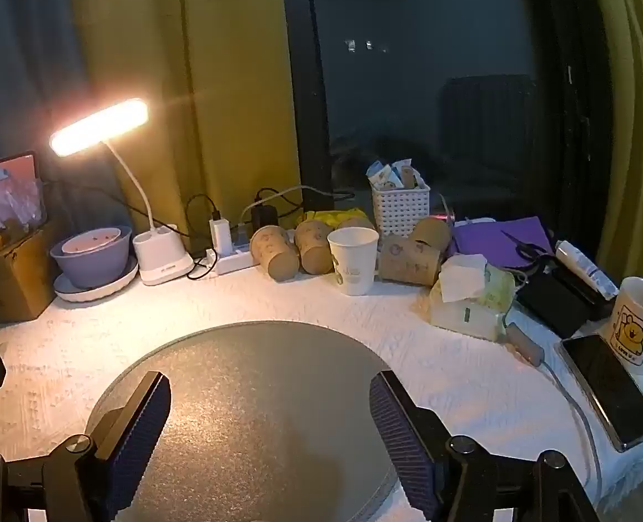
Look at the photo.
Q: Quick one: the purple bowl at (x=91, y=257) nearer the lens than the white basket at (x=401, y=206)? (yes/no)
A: Yes
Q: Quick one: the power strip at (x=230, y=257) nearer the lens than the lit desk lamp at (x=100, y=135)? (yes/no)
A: No
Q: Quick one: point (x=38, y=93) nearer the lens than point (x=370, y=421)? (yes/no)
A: No
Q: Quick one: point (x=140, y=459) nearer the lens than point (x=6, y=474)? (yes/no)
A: No
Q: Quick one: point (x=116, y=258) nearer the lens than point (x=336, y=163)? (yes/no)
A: Yes
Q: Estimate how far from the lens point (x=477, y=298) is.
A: About 0.365 metres
